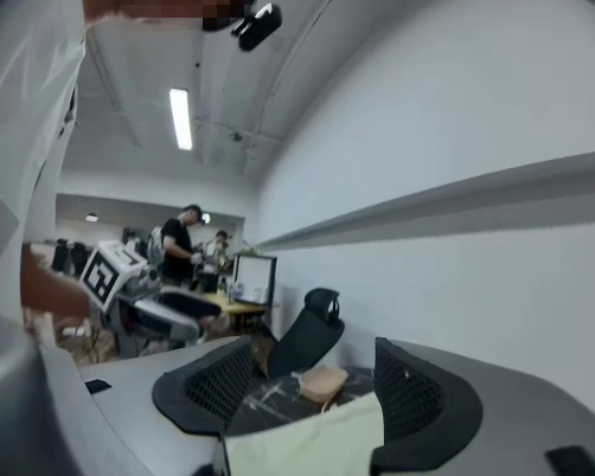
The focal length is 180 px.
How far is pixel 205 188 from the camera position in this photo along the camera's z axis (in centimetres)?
363.2

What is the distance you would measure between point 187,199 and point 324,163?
10.635 feet

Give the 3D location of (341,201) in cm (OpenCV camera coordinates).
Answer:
(27.9, -23.1, 110.1)

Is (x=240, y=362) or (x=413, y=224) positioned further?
(x=413, y=224)

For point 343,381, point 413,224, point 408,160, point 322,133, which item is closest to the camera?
point 343,381

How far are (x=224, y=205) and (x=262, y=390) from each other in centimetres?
386.7

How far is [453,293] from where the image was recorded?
0.538 m

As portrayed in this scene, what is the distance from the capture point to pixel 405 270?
2.532 ft

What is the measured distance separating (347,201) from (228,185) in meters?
3.518

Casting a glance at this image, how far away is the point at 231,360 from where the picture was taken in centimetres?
6.9

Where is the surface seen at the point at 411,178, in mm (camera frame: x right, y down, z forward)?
(475, -260, 655)

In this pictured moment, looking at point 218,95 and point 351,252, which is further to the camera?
point 218,95

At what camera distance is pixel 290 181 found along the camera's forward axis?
2085mm

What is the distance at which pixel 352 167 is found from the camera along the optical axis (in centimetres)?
105.0

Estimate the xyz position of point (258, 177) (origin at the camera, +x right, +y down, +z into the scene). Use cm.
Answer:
(-89.5, -141.7, 403.7)

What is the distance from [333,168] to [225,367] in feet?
4.429

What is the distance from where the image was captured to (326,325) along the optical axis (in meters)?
0.834

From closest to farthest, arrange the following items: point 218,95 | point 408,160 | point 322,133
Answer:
point 408,160 → point 322,133 → point 218,95

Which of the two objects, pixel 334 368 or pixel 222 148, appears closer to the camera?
pixel 334 368

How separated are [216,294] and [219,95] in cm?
253.5

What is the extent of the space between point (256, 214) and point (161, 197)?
2032 mm

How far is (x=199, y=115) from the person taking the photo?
231.5cm

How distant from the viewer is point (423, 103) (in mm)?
601
